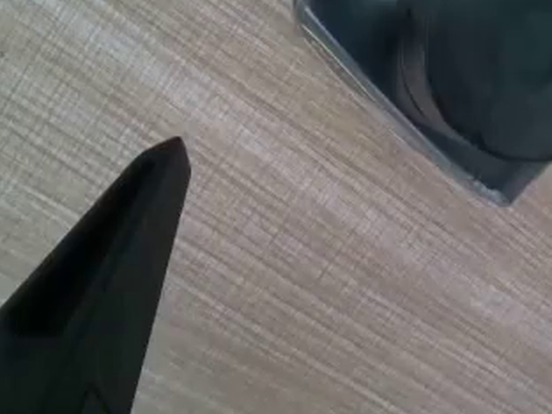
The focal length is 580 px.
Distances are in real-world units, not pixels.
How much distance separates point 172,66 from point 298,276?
9.2cm

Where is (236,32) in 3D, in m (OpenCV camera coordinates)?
(-0.014, -0.063, 0.210)

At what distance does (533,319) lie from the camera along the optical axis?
23.7 cm

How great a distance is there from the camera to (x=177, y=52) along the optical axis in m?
0.212

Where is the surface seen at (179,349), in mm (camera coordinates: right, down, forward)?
(-36, 56, 238)

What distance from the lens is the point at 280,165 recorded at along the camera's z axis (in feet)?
0.726

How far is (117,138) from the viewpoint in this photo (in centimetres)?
21.9

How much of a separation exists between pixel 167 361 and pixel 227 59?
120mm

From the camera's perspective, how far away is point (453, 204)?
0.225 meters

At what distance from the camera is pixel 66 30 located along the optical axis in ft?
0.689

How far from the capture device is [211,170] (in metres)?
0.222

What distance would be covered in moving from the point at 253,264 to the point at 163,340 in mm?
46

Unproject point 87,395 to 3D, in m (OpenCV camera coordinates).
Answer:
(-0.024, 0.024, 0.081)

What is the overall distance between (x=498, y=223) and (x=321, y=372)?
0.312 ft

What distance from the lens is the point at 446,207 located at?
0.225 m

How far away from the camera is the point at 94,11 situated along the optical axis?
20.9cm

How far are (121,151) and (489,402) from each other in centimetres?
18.5

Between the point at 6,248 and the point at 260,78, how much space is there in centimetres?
11.2
